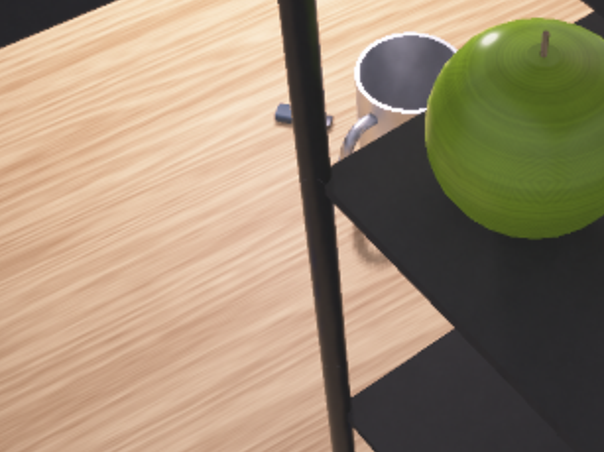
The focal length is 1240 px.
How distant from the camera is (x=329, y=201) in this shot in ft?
1.67

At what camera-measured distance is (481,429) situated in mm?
634

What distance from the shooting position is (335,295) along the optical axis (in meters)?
0.56

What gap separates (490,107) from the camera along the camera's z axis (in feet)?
1.39

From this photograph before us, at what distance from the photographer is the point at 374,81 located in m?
0.99
